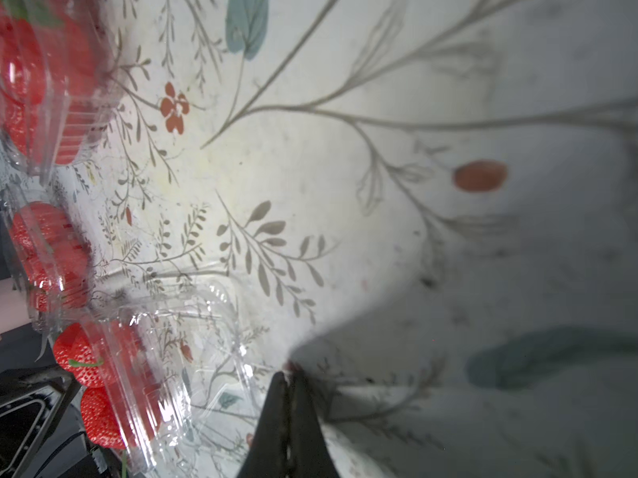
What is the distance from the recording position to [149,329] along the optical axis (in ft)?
0.55

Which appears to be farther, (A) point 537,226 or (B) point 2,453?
(B) point 2,453

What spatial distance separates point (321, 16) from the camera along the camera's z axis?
0.198ft

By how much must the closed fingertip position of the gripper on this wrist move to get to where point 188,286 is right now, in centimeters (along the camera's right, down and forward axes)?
(-5.4, -2.8, 2.9)

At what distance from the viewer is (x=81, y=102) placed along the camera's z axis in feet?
0.33

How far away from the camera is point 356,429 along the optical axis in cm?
8.5

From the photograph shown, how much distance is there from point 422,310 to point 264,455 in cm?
4.8

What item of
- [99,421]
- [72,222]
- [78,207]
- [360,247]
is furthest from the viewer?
[72,222]

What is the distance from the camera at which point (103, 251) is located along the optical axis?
0.611ft

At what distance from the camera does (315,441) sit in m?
0.07

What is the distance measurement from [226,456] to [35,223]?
21.6cm

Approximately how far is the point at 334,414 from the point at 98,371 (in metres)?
0.17

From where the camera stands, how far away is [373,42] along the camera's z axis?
0.185ft

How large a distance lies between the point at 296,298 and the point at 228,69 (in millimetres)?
70

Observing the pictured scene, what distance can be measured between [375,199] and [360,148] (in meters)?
0.01

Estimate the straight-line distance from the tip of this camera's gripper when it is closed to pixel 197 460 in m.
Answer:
0.14

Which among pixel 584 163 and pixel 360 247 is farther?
pixel 360 247

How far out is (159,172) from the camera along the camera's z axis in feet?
0.38

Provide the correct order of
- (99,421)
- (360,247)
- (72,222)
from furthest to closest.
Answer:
(72,222)
(99,421)
(360,247)

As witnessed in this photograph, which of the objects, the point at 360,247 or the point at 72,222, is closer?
the point at 360,247

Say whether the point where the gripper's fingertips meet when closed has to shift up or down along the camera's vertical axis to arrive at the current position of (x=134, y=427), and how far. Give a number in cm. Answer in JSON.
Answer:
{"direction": "down", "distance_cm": 6.0}

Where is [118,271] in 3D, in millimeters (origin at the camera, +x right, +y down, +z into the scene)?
(-142, 21, 176)

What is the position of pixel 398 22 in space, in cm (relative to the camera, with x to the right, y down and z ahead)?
(1.5, -3.9, 5.3)

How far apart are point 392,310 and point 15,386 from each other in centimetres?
32.1

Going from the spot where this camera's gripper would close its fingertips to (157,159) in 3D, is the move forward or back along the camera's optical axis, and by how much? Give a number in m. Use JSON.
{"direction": "forward", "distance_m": 0.018}

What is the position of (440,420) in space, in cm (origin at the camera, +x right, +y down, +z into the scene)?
(2.9, 4.1, 6.9)

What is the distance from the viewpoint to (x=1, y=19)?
0.263 feet
